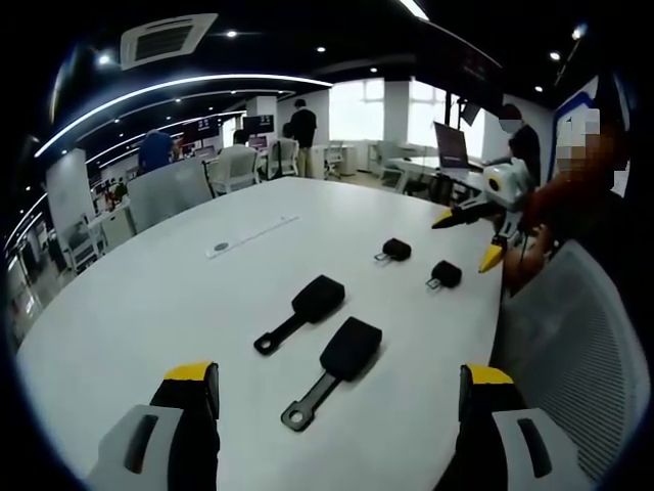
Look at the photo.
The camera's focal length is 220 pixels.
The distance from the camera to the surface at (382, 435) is 16 cm.
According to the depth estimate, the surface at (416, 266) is 41 cm from the camera.
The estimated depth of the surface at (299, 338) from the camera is 28 cm.
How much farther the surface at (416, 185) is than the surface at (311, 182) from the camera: 145 cm.
